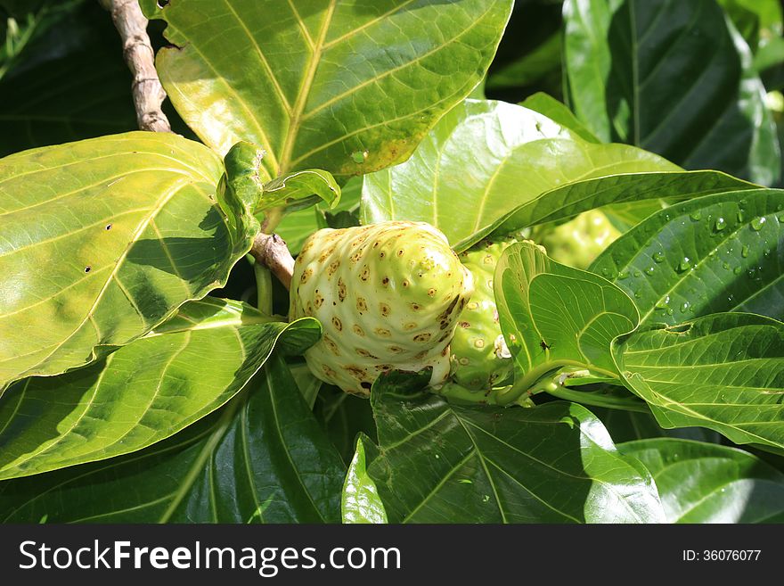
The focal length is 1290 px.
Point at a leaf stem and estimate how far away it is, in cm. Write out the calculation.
Position in the image: (541, 374)
Opposite edges: (498, 395), (616, 373)
Span in the image = sqrt((616 - 498)**2 + (395 - 373)**2) = 120 px
Physical span ~ 4.7 cm
Distance from the camera = focal length * physical span / span in the image = 1290 * 4.7 / 120 = 50.5 cm
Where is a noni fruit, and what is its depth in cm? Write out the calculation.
Position in the image: (379, 301)
Opposite edges: (291, 317), (469, 273)
Span in the image = sqrt((469 - 291)**2 + (317 - 273)**2) = 183 px
Physical span ~ 6.7 cm
Distance from the camera = focal length * physical span / span in the image = 1290 * 6.7 / 183 = 47.2 cm
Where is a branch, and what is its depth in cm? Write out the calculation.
Position in the image: (273, 256)
Opposite edges: (257, 234), (290, 286)
Span in the image = sqrt((290 - 257)**2 + (286 - 234)**2) = 62 px
Physical span ~ 2.5 cm
Distance from the camera = focal length * physical span / span in the image = 1290 * 2.5 / 62 = 52.0 cm
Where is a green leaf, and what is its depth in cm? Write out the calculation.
Position in the image: (489, 169)
Opposite edges: (363, 193), (676, 167)
Span in the image = sqrt((676 - 363)**2 + (193 - 167)**2) = 314 px
Physical span ~ 13.9 cm
Distance from the camera = focal length * physical span / span in the image = 1290 * 13.9 / 314 = 57.1 cm
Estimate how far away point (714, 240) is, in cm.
52.3
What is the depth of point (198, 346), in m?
0.482
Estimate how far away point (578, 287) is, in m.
0.452
